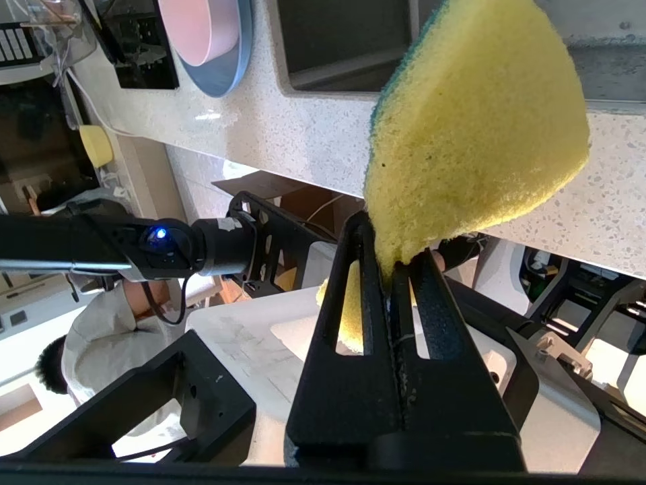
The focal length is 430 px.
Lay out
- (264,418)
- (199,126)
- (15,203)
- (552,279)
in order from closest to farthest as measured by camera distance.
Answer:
1. (264,418)
2. (199,126)
3. (552,279)
4. (15,203)

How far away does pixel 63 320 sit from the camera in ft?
10.340

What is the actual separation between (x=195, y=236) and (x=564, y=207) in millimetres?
470

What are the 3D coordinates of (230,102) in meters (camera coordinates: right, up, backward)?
(-0.122, 0.186, -0.581)

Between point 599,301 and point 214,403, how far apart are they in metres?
0.844

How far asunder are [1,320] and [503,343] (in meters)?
3.576

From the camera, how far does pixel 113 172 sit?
1261 mm

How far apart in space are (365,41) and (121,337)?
3.436 ft

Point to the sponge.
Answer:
(478, 127)

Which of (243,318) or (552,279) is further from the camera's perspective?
(552,279)

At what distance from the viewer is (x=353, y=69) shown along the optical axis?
514 millimetres

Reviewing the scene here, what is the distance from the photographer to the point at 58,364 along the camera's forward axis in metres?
1.382

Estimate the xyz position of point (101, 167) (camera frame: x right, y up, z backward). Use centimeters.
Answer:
(-63.4, 21.5, -126.5)

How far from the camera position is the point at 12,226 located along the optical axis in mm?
488

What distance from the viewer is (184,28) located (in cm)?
49.3

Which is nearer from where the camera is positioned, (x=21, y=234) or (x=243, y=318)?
(x=243, y=318)

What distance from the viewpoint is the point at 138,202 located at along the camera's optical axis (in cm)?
126.7

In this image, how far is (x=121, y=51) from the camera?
864 millimetres
